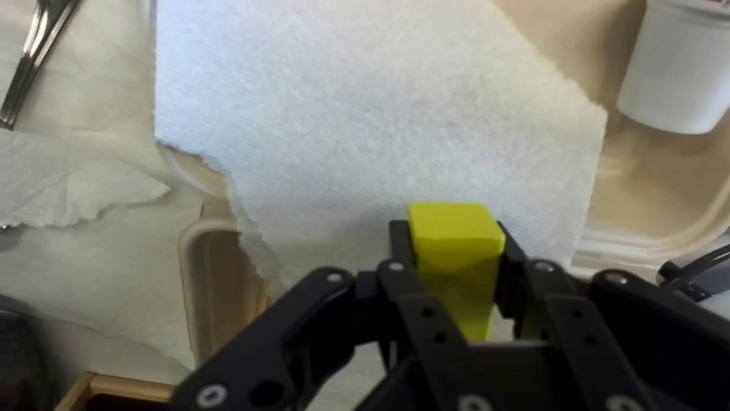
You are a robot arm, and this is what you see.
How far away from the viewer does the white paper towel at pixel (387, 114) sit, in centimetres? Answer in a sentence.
Along the camera's viewing axis, the white paper towel at pixel (387, 114) is 17.3 cm out.

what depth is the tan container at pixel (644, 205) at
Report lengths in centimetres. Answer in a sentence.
From where the picture was taken, the tan container at pixel (644, 205) is about 19.5 cm away.

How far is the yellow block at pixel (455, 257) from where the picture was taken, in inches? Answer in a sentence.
Seen from the camera, the yellow block at pixel (455, 257) lies at a depth of 5.6 in.

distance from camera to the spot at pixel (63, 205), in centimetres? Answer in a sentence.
Along the camera's viewing axis, the spot at pixel (63, 205) is 22.1 cm out.

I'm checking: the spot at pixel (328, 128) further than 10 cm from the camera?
Yes.

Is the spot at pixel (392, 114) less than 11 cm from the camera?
No.

